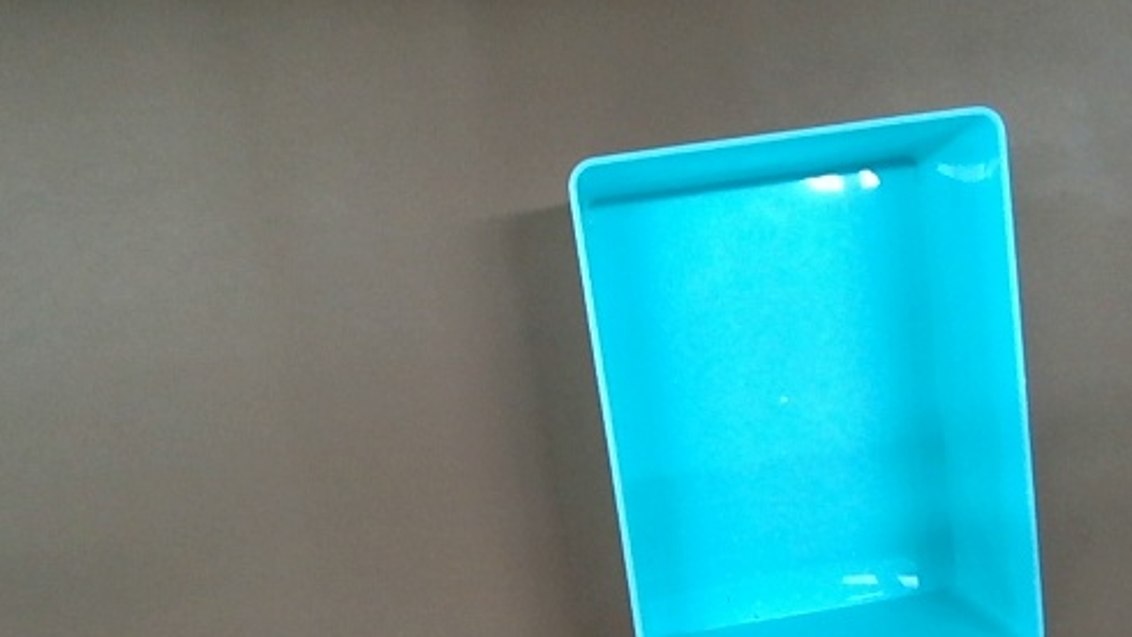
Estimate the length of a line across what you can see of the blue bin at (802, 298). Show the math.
Real size ≈ 25.7 cm
Opposite edges: (608, 442), (1024, 383)
Size in pixels = sqrt((1024 - 608)^2 + (442 - 383)^2) = 420 px
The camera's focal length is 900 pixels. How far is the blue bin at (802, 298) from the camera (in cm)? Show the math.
Depth = focal length * real size / size in pixels = 900 * 25.7 / 420 = 55.1 cm
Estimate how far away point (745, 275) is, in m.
0.585
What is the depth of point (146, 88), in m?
0.543
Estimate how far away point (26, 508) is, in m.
0.569
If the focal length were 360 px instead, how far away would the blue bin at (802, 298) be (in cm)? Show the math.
Depth = focal length * real size / size in pixels = 360 * 25.7 / 420 = 22.0 cm
